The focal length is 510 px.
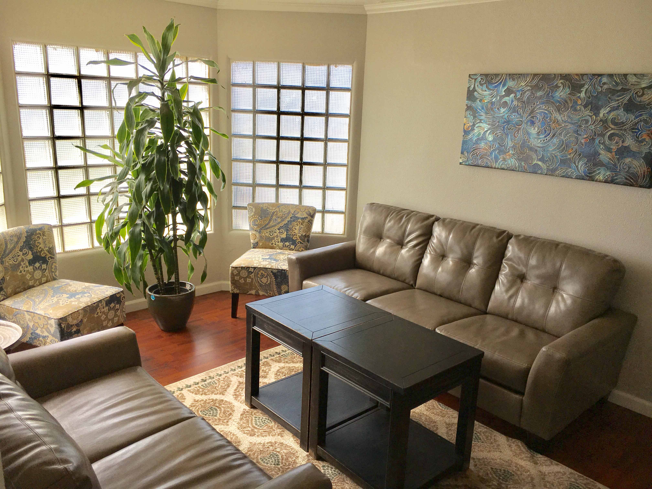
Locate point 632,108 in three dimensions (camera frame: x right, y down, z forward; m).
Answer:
(1.66, -0.74, 2.75)

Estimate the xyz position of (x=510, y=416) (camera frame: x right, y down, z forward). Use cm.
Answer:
(93, 86, 255)

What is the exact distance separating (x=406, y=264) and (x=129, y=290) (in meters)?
2.00

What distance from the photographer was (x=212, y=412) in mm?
2727

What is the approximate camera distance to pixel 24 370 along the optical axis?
200 cm

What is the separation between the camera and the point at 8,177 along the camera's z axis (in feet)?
11.0

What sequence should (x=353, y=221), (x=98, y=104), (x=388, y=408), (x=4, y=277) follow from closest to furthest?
(x=388, y=408), (x=4, y=277), (x=98, y=104), (x=353, y=221)

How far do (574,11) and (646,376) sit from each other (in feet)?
7.02

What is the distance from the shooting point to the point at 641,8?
8.82ft

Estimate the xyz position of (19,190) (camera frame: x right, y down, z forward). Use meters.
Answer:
(-2.07, -0.37, 3.41)

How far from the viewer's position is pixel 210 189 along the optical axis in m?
3.62

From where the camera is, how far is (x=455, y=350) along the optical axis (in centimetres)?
232

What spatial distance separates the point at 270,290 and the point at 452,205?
59.8 inches

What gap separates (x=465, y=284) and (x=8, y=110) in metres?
3.17

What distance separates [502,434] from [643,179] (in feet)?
5.14

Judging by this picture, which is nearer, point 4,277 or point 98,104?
point 4,277

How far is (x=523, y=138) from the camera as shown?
3.24m

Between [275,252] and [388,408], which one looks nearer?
[388,408]

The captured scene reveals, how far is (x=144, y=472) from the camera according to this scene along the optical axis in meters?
1.63

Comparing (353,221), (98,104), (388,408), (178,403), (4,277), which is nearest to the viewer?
(178,403)

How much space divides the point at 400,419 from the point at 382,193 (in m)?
2.51

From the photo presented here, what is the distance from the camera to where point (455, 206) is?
372 centimetres

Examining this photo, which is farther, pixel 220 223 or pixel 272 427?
pixel 220 223
